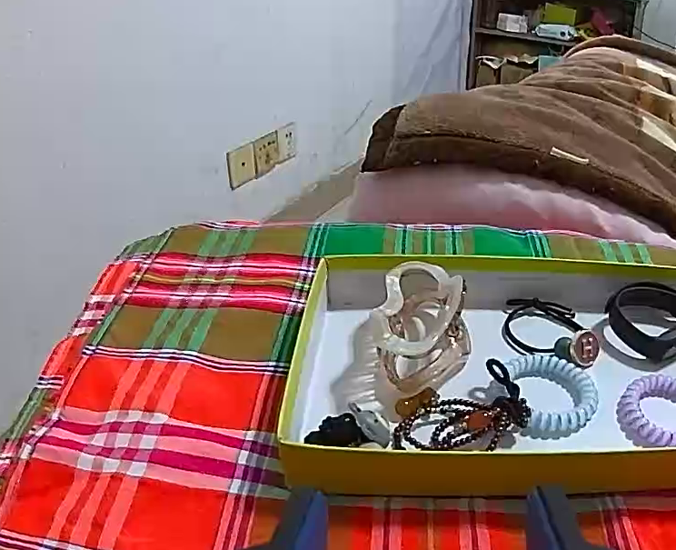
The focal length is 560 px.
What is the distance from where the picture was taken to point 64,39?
2.599 ft

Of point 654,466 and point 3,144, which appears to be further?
point 3,144

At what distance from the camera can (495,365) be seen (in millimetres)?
292

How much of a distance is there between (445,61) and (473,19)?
0.318 meters

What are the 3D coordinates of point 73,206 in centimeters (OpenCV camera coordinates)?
(-46.9, -13.2, 90.8)

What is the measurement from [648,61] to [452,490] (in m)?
1.718

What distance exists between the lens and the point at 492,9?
7.227ft

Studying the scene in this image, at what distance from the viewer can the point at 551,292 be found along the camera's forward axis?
13.06 inches

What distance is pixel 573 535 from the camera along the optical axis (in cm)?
8.6

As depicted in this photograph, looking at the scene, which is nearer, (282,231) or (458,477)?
(458,477)

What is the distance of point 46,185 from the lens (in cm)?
84.8

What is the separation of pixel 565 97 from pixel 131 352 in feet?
2.071

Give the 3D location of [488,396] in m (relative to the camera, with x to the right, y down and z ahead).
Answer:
(0.076, 0.062, 0.273)

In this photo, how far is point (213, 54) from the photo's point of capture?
3.609ft

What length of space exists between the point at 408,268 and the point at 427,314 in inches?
1.69

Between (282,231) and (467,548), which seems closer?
(467,548)

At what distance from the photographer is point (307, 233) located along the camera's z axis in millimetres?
426

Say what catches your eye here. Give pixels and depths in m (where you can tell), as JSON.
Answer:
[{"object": "brown blanket", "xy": [659, 129], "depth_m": 0.694}, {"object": "yellow tray", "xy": [548, 469], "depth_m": 0.207}, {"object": "purple spiral tie", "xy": [668, 411]}, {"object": "beaded bracelet", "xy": [452, 425]}, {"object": "blue spiral tie", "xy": [548, 392]}, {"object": "round charm", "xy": [585, 348], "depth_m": 0.284}]
